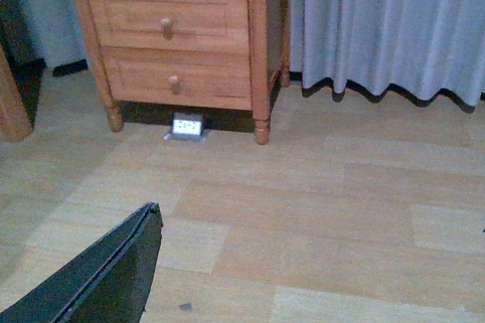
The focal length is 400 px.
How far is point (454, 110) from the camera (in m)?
1.243
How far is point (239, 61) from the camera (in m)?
0.931
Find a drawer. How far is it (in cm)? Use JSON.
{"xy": [135, 16], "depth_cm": 91.2}
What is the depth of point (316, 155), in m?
1.051
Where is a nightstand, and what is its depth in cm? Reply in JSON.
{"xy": [184, 16], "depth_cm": 89.7}
